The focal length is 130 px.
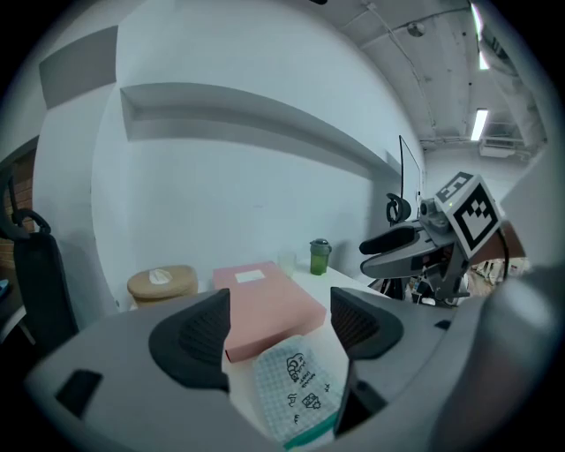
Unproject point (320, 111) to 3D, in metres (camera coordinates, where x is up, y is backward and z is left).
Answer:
(0.553, -0.512, -0.188)

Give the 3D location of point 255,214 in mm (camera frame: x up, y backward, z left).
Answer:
(56, -620, 121)

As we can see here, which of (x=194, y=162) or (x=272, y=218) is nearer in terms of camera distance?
(x=194, y=162)

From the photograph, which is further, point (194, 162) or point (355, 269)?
point (355, 269)

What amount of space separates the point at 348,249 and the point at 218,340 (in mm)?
1178

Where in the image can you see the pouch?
(295, 393)

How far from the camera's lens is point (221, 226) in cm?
55.1

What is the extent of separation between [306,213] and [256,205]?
0.308m

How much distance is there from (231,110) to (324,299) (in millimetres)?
835

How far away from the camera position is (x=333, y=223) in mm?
903

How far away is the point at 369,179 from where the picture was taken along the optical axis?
1088 mm

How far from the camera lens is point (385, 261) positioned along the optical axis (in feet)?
0.460

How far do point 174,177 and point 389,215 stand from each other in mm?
1110

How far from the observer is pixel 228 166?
20.54 inches

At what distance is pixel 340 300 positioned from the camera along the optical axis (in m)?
0.073

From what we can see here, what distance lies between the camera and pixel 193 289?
0.344m

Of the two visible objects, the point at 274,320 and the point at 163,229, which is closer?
the point at 274,320

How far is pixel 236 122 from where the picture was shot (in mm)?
494
